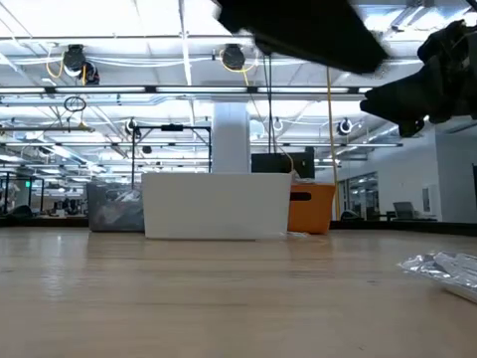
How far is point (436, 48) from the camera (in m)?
0.408
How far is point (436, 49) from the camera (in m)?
0.408
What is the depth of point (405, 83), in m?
0.387
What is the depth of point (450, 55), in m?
0.389
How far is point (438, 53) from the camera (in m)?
0.408
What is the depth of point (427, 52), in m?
0.425
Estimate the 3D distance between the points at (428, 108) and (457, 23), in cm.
10.5
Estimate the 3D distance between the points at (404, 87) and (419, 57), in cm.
9.3
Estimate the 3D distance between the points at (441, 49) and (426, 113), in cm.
7.9
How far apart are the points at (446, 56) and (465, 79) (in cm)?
6.0
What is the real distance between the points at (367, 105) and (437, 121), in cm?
8.8
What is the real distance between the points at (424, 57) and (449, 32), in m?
0.043
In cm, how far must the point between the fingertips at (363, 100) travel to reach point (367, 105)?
1.6
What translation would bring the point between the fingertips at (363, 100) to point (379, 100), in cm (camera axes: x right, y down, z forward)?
0.9, 0.5, -2.1
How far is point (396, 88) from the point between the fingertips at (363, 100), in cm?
4.0
